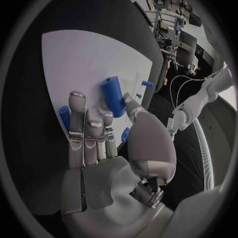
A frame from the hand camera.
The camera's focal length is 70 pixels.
the blue cylinder at (113, 95) depth estimate: 116 millimetres
depth at point (125, 129): 339 millimetres
measured distance the blue cylinder at (113, 95) to point (87, 79): 50 millimetres
depth at point (155, 72): 375 millimetres
